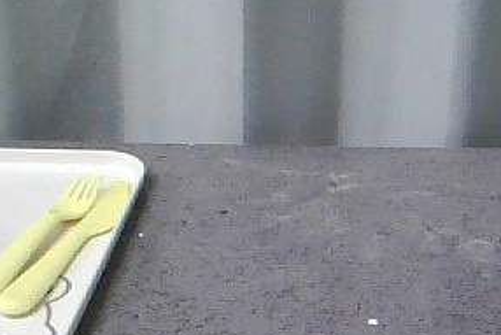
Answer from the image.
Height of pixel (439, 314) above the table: 0.0 centimetres
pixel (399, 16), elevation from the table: 9.9 centimetres
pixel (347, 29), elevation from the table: 8.7 centimetres
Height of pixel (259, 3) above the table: 10.5 centimetres
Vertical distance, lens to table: 28.3 centimetres
